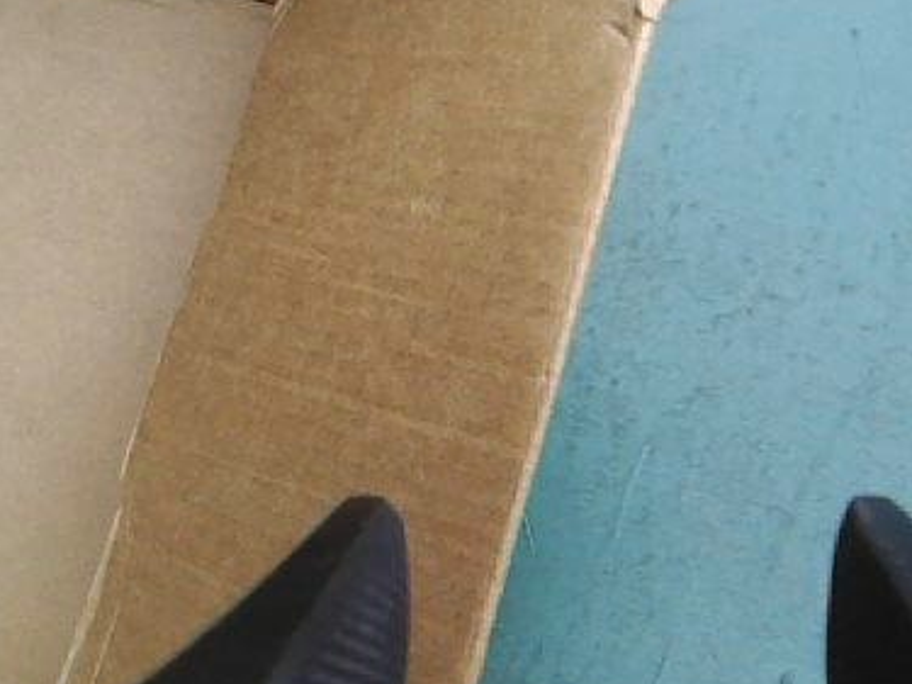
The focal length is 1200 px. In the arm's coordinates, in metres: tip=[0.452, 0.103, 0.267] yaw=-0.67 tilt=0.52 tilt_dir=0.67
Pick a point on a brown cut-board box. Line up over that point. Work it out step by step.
Brown cut-board box: at (232, 57)
Spot straight below the gripper: (508, 493)
Error right in the picture ~ -0.072 m
Error up in the picture ~ 0.105 m
Picture right, in the arm's axes = (cos(yaw), sin(yaw)) = (cos(-0.67), sin(-0.67)) = (0.784, -0.621)
Picture up, in the arm's axes = (-sin(yaw), cos(yaw)) = (0.621, 0.784)
Move = error right * picture right + error up * picture up = -0.072 * (0.784, -0.621) + 0.105 * (0.621, 0.784) = (0.009, 0.127) m
Target = tip + move = (0.452, 0.103) + (0.009, 0.127) = (0.461, 0.230) m
Distance to move = sqrt(0.009**2 + 0.127**2) = 0.127 m
Already lined up (within 0.02 m)? 0.127 >= 0.02, so no
